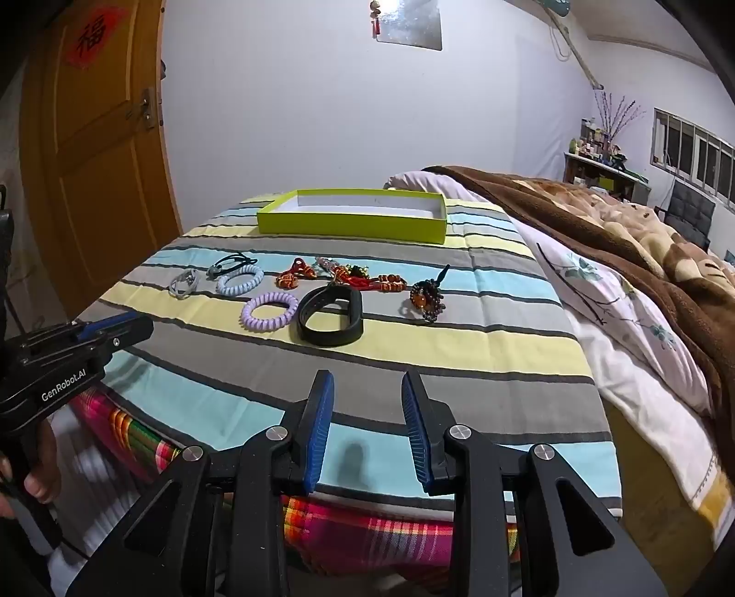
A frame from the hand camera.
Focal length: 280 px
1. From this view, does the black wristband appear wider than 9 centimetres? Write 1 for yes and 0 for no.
0
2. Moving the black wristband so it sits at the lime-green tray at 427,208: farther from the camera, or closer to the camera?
farther
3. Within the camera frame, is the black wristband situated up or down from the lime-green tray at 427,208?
down
